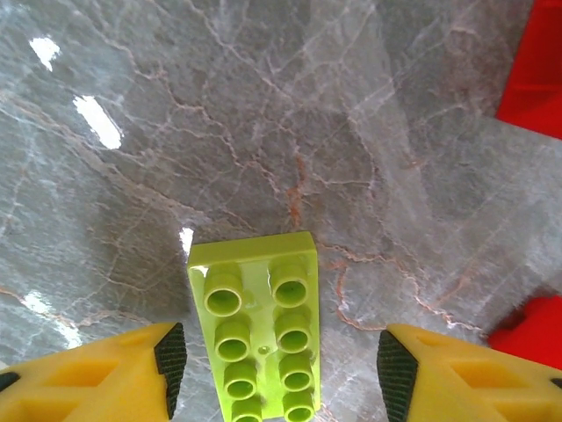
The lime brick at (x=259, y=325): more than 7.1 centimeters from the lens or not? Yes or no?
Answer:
yes
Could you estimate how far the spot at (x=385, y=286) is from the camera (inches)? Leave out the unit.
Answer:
4.1
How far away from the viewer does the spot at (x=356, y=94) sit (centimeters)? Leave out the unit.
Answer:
7.6
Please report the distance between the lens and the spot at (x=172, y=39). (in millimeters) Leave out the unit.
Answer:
67
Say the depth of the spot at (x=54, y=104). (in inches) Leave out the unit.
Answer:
2.8
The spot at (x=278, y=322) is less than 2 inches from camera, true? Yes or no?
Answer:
no
